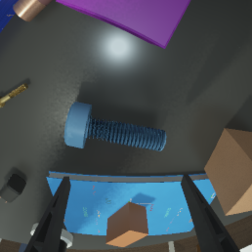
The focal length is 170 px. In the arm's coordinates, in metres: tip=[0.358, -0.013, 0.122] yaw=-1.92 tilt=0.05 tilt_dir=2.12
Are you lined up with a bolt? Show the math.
Bolt: pixel (108, 130)
Spot straight below the gripper: (125, 131)
Gap right in the image ≈ -0.015 m
Gap up in the image ≈ 0.017 m
Image right, in the arm's axes = (cos(yaw), sin(yaw)) = (cos(-1.92), sin(-1.92)) = (-0.342, -0.940)
Image up, in the arm's axes = (-sin(yaw), cos(yaw)) = (0.940, -0.342)
Move = gap right · image right + gap up · image up = -0.015 · (-0.342, -0.940) + 0.017 · (0.940, -0.342) = (0.021, 0.008) m
Goal = tip + move = (0.358, -0.013) + (0.021, 0.008) = (0.379, -0.005) m
Distance to move = √(0.021² + 0.008²) = 0.022 m
Lined up (within 0.02 m)? 0.022 ≥ 0.02, so no
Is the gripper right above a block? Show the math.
Block: pixel (127, 225)
Spot straight below the gripper: (125, 131)
Gap right in the image ≈ 0.006 m
Gap up in the image ≈ -0.105 m
Image right, in the arm's axes = (cos(yaw), sin(yaw)) = (cos(-1.92), sin(-1.92)) = (-0.342, -0.940)
Image up, in the arm's axes = (-sin(yaw), cos(yaw)) = (0.940, -0.342)
Move = gap right · image right + gap up · image up = 0.006 · (-0.342, -0.940) + (-0.105) · (0.940, -0.342) = (-0.101, 0.030) m
Goal = tip + move = (0.358, -0.013) + (-0.101, 0.030) = (0.257, 0.017) m
Distance to move = √((-0.101)² + 0.030²) = 0.105 m
Lined up (within 0.02 m)? 0.105 ≥ 0.02, so no
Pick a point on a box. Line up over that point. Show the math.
Box: pixel (243, 171)
Spot straight below the gripper: (125, 131)
Gap right in the image ≈ 0.108 m
Gap up in the image ≈ -0.008 m
Image right, in the arm's axes = (cos(yaw), sin(yaw)) = (cos(-1.92), sin(-1.92)) = (-0.342, -0.940)
Image up, in the arm's axes = (-sin(yaw), cos(yaw)) = (0.940, -0.342)
Move = gap right · image right + gap up · image up = 0.108 · (-0.342, -0.940) + (-0.008) · (0.940, -0.342) = (-0.044, -0.099) m
Goal = tip + move = (0.358, -0.013) + (-0.044, -0.099) = (0.314, -0.112) m
Distance to move = √((-0.044)² + (-0.099)²) = 0.108 m
Lined up before moving (within 0.02 m)? 0.108 ≥ 0.02, so no
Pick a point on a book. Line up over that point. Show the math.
Book: pixel (119, 191)
Spot straight below the gripper: (125, 131)
Gap right in the image ≈ -0.004 m
Gap up in the image ≈ -0.078 m
Image right, in the arm's axes = (cos(yaw), sin(yaw)) = (cos(-1.92), sin(-1.92)) = (-0.342, -0.940)
Image up, in the arm's axes = (-sin(yaw), cos(yaw)) = (0.940, -0.342)
Move = gap right · image right + gap up · image up = -0.004 · (-0.342, -0.940) + (-0.078) · (0.940, -0.342) = (-0.072, 0.030) m
Goal = tip + move = (0.358, -0.013) + (-0.072, 0.030) = (0.286, 0.017) m
Distance to move = √((-0.072)² + 0.030²) = 0.078 m
Lined up before moving (within 0.02 m)? 0.078 ≥ 0.02, so no
